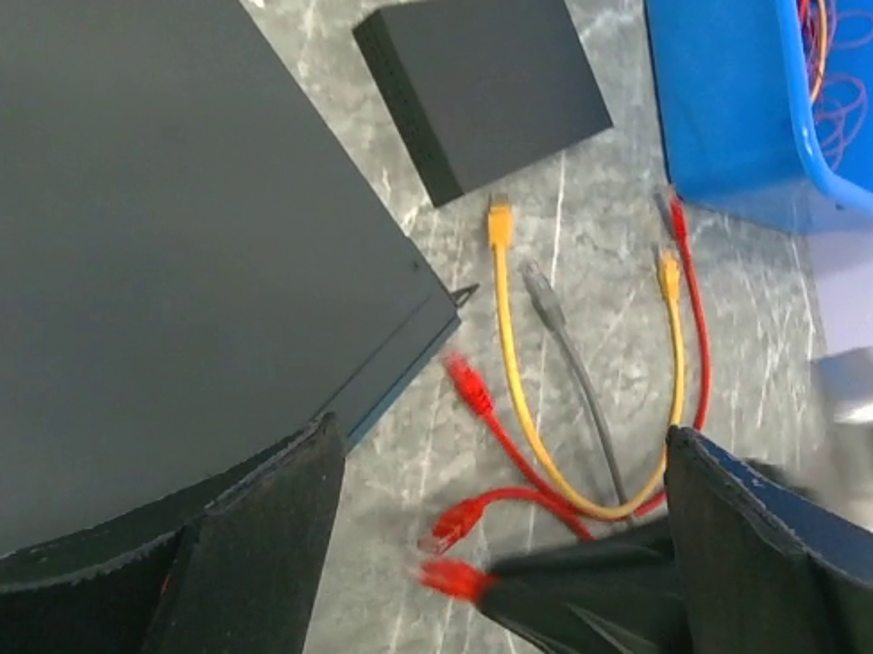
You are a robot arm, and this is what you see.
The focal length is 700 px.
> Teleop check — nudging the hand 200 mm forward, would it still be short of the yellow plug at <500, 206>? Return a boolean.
true
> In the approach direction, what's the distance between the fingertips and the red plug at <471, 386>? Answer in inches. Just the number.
5.7
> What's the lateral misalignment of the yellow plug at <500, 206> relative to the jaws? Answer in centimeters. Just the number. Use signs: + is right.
-1.5
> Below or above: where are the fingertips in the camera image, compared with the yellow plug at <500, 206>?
below
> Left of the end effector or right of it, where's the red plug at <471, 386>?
left
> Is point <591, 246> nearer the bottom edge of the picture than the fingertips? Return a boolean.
false
